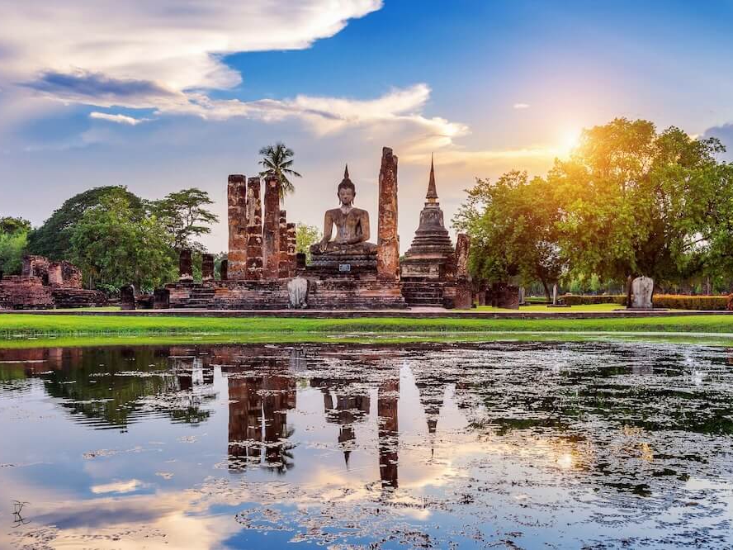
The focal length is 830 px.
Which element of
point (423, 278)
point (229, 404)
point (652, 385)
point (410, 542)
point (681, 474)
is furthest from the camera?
point (423, 278)

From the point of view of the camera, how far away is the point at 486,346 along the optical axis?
1823cm

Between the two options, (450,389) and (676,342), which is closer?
(450,389)

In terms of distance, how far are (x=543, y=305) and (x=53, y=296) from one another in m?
28.5

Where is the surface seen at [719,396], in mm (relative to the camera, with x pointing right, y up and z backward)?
(4201, -1450, -10015)

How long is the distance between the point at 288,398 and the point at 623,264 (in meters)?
38.2

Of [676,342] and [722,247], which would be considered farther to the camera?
[722,247]

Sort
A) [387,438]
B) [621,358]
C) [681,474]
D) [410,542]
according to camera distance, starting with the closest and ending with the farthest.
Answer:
[410,542], [681,474], [387,438], [621,358]

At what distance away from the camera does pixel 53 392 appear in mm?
10470

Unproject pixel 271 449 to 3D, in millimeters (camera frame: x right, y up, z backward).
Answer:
(-785, -1437, -6849)

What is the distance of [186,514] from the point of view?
16.4 ft

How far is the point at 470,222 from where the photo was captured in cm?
6643

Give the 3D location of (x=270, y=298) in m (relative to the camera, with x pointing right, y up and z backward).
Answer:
(-3.86, -0.95, -33.43)

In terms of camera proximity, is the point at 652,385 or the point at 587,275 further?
the point at 587,275

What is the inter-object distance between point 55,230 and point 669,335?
213ft

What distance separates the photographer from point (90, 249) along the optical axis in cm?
6247

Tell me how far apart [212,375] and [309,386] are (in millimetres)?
2075

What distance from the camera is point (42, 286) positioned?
41871 mm

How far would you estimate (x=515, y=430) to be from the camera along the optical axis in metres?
7.66

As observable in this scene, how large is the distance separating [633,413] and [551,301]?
47596mm

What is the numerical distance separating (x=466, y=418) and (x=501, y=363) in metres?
5.81

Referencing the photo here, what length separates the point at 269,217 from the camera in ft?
127

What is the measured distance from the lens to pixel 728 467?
20.3ft
